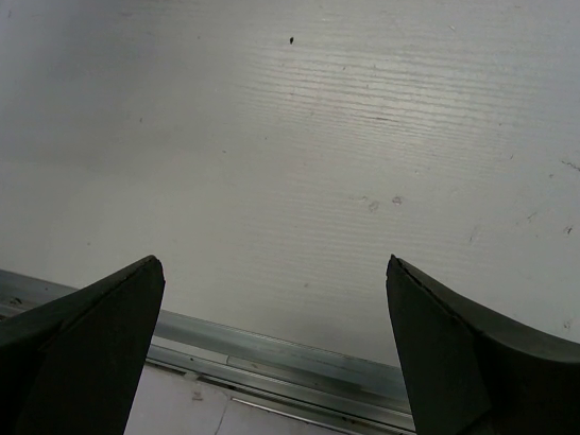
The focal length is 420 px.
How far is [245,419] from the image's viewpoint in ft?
0.931

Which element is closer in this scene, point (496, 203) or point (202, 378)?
point (496, 203)

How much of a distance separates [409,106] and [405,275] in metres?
0.162

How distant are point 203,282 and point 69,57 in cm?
19.9

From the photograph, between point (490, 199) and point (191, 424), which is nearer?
point (490, 199)

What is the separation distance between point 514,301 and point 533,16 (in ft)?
0.551

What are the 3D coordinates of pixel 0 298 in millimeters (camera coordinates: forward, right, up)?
(341, -240, -67)

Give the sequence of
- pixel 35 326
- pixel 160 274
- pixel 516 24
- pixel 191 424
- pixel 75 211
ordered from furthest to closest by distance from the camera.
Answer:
pixel 75 211 → pixel 191 424 → pixel 516 24 → pixel 160 274 → pixel 35 326

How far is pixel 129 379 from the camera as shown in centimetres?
11.9

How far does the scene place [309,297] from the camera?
0.277 m

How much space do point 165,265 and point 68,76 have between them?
0.533 ft

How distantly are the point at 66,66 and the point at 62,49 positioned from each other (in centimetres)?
1.4

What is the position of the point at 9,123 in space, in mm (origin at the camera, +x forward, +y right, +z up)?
(329, -224, 75)

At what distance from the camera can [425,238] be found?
258 mm

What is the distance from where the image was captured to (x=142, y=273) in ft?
0.424

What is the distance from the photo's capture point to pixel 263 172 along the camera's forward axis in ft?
0.921

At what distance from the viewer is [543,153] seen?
241mm

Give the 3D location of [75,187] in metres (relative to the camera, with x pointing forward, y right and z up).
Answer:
(0.316, -0.163, 0.023)

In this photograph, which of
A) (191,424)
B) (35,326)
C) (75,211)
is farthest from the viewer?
(75,211)

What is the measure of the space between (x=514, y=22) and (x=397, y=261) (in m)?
0.190

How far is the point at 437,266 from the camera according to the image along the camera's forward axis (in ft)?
0.842

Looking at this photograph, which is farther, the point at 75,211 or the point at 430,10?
the point at 75,211

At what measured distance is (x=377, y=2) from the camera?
260 mm
